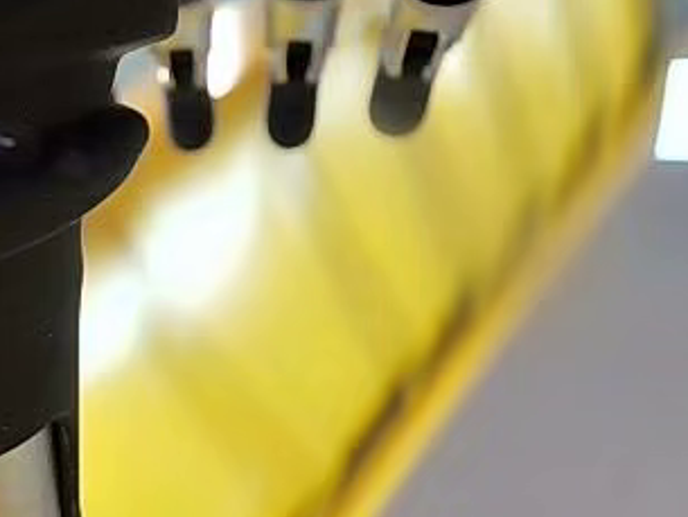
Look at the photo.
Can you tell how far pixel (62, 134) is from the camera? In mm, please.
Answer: About 62mm.
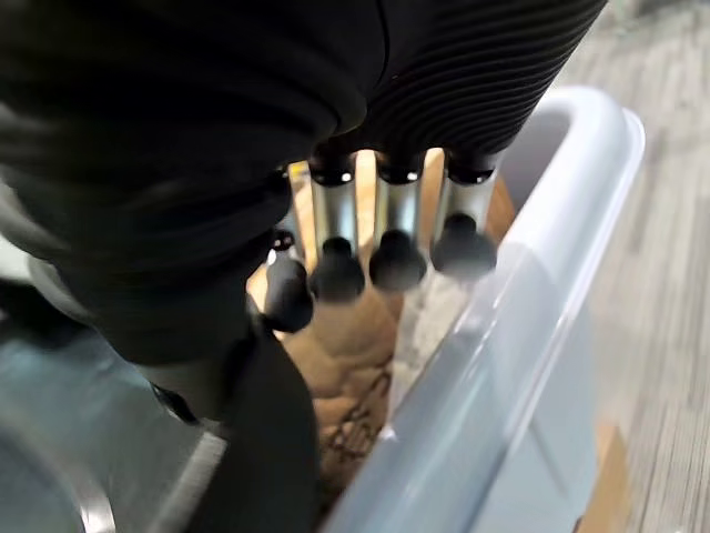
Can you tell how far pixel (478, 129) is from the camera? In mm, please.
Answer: About 80mm.
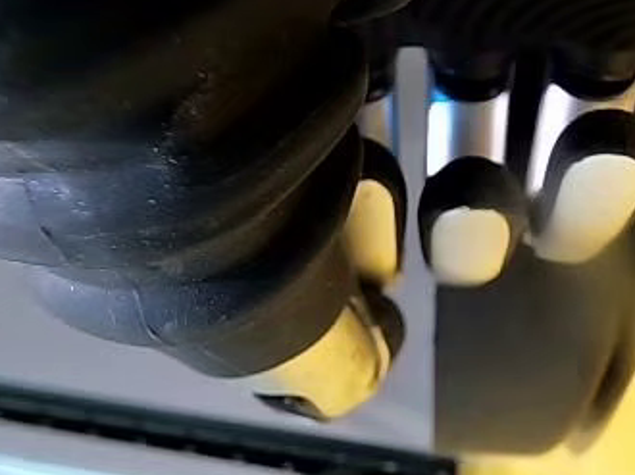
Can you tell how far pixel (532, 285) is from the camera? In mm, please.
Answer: About 149mm.
